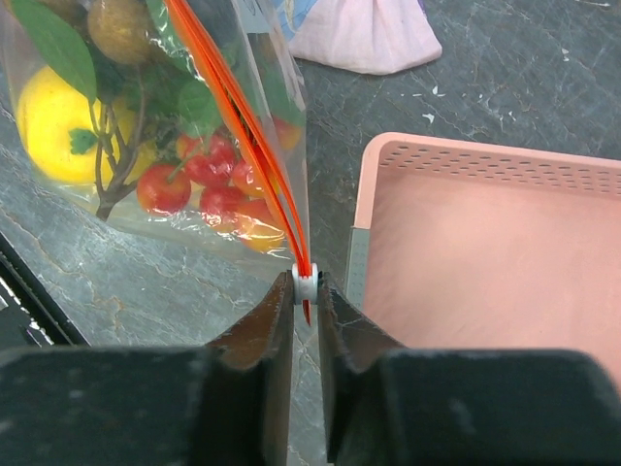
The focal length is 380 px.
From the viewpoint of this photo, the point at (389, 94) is 33.2 cm away.
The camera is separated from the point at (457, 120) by 33.6 cm.
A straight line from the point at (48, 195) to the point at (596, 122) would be 48.8 cm long.
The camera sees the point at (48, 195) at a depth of 31.2 cm.
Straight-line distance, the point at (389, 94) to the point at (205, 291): 23.4 cm.
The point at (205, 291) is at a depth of 31.9 cm.
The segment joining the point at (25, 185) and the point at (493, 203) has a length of 40.0 cm.
